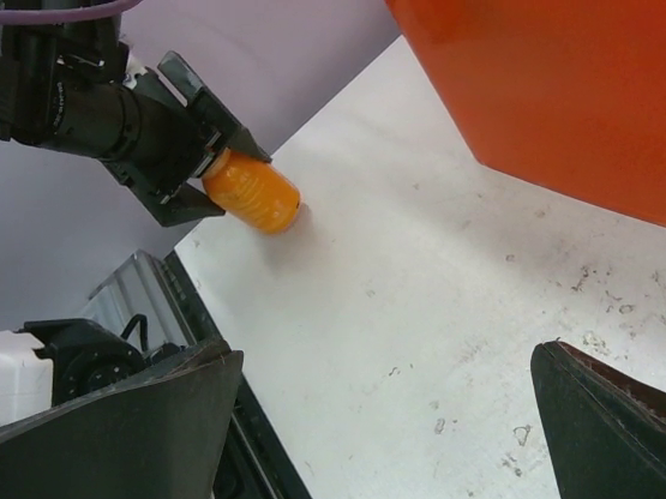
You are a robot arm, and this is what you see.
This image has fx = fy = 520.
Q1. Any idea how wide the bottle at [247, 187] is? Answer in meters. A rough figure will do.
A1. Roughly 0.06 m.

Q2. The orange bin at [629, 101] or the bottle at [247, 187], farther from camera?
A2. It's the bottle.

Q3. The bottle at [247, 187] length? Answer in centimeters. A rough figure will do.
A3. Approximately 10 cm.

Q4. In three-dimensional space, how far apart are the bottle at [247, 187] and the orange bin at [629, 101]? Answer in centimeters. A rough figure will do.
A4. Approximately 33 cm.

